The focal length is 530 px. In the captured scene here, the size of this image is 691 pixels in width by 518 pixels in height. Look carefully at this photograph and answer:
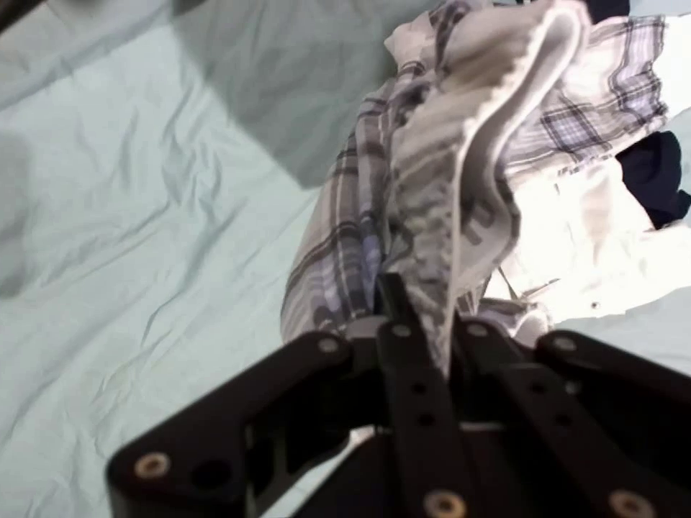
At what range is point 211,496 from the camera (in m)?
0.09

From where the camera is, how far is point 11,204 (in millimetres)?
691

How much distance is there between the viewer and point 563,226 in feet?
2.19

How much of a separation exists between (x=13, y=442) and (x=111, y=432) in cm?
15.0

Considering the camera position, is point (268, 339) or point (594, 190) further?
point (268, 339)

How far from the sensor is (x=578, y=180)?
2.174 feet

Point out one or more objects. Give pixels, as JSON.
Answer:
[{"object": "waistband", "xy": [429, 180]}]

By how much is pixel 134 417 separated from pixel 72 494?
0.19 m

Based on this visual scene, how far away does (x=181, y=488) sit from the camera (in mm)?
81

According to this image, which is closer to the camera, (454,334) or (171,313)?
(454,334)

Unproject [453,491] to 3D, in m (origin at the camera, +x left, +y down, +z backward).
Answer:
(-0.015, 0.031, -0.072)

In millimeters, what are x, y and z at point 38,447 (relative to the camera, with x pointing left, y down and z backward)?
(488, 300, -814)

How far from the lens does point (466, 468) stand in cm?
7.8

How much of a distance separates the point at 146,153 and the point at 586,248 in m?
0.58

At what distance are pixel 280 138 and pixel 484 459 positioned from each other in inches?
25.78

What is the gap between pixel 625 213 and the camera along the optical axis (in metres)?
0.66

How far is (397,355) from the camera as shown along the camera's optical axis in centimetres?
11.6

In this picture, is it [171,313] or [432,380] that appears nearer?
[432,380]
